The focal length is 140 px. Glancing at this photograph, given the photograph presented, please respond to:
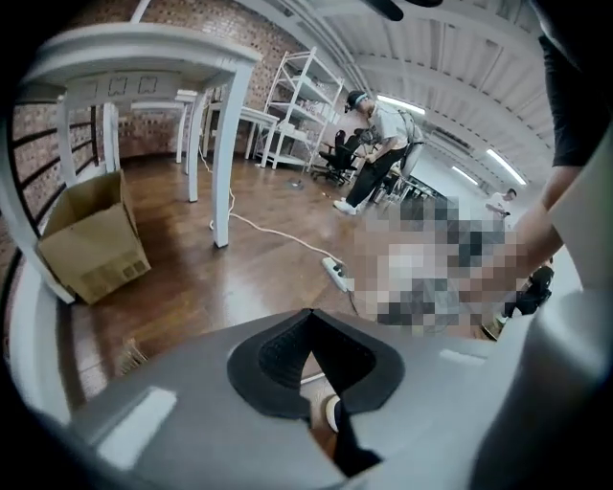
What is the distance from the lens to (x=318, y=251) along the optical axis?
0.85 m

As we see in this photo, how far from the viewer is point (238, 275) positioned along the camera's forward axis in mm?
545

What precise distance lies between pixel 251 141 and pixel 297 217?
1.89 meters

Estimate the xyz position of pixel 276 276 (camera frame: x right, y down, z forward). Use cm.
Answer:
(-13.8, 15.1, 61.0)

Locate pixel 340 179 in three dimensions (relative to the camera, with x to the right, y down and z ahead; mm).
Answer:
(735, -1415, 3097)

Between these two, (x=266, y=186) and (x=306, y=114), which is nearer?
(x=266, y=186)

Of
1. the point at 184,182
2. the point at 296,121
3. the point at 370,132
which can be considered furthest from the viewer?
the point at 296,121

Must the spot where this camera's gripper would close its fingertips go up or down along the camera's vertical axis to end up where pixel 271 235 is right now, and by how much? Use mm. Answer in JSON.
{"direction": "up", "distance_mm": 86}

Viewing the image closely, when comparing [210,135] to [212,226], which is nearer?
[212,226]

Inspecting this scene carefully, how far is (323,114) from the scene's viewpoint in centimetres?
268.7

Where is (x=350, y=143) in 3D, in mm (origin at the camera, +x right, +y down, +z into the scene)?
(766, -1805, 2294)

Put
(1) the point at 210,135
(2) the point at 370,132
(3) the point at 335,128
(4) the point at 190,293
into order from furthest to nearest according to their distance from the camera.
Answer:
(3) the point at 335,128 > (1) the point at 210,135 > (2) the point at 370,132 > (4) the point at 190,293

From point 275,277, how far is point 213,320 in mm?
294

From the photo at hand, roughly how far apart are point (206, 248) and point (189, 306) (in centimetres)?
28.3

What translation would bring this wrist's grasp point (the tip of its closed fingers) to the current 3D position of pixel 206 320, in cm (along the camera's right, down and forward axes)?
(-32.9, 19.5, 25.8)

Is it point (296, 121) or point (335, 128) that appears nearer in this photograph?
point (296, 121)

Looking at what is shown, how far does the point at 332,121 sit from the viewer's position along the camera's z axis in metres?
3.01

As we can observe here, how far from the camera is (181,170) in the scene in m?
1.08

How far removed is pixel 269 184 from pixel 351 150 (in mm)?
1565

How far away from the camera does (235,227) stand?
75.3 cm

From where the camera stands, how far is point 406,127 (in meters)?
0.99

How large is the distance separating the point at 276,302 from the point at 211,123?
233.8 cm

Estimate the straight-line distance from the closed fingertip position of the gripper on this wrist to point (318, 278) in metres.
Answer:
0.59

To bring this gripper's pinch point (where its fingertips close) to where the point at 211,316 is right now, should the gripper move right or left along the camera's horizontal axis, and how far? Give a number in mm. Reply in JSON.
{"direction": "left", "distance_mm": 319}

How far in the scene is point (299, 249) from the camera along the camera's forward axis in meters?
0.80

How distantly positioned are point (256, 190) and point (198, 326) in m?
1.14

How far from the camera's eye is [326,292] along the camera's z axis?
0.64 metres
